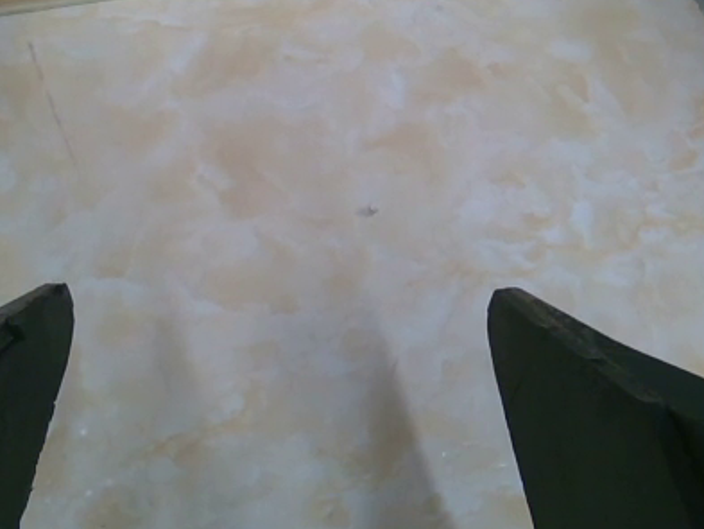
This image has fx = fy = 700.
**What's the z-distance of the point at (110, 203) from the camera?**
About 23.3 centimeters

**Which is at a greater distance from the camera, the point at (606, 436) or the point at (398, 149)?**
The point at (398, 149)

**Let me know the depth of the point at (251, 348).**
About 21.4 centimeters

**What distance separates the point at (90, 76) from the camera?**
About 25.8 centimeters

